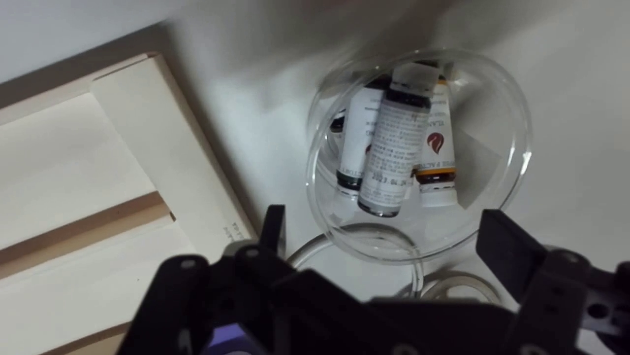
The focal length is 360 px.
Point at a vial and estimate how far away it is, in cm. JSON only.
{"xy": [405, 106], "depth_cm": 17.6}
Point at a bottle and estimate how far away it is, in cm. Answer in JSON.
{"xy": [434, 170], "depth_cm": 21.5}
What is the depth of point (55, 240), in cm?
23.5
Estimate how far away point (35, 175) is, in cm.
21.9
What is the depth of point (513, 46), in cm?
23.6
